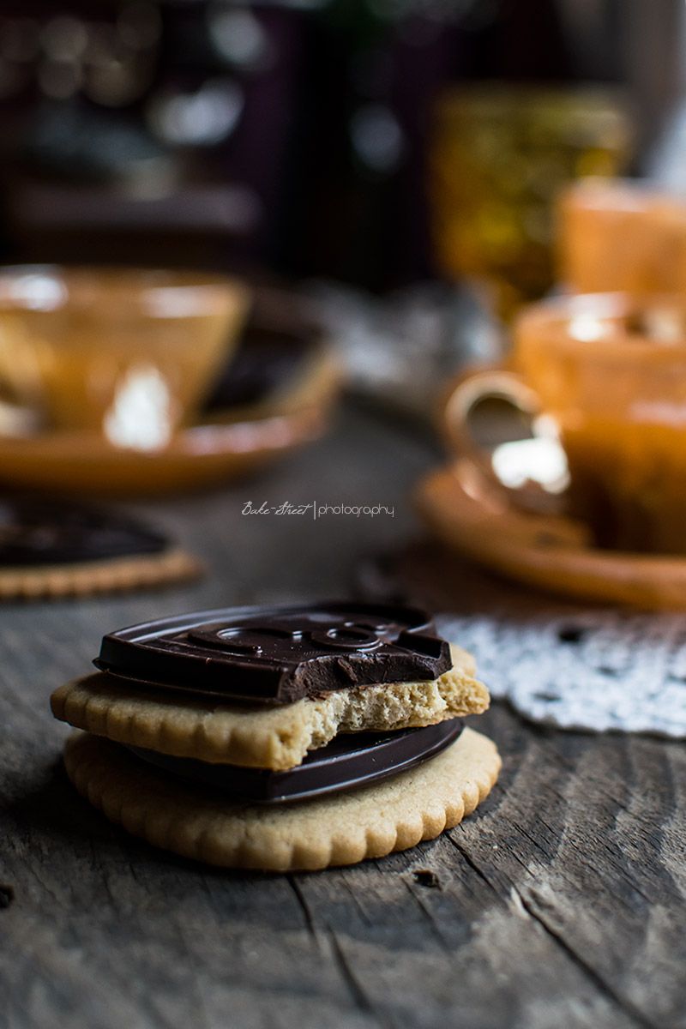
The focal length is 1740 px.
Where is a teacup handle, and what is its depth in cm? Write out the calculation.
Position in the image: (478, 453)
Endpoints: (469, 376), (532, 510)
Span in pixels = √((532 − 469)² + (510 − 376)²) = 148 px
Physical span ≈ 3.5 cm
Distance from the camera = focal length × physical span / span in pixels = 1740 × 3.5 / 148 = 41.1 cm
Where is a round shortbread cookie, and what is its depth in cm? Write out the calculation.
Position in the image: (283, 824)
Endpoints: (76, 787), (471, 809)
Span in pixels = √((471 − 76)² + (809 − 787)²) = 396 px
Physical span ≈ 6.2 cm
Distance from the camera = focal length × physical span / span in pixels = 1740 × 6.2 / 396 = 27.2 cm
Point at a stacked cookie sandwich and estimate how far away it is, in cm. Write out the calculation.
Position in the image: (279, 735)
Endpoints: (55, 713), (490, 741)
Span in pixels = √((490 − 55)² + (741 − 713)²) = 436 px
Physical span ≈ 6.9 cm
Distance from the camera = focal length × physical span / span in pixels = 1740 × 6.9 / 436 = 27.5 cm
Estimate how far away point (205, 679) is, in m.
0.272
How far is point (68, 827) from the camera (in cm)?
27.9
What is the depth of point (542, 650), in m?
0.357
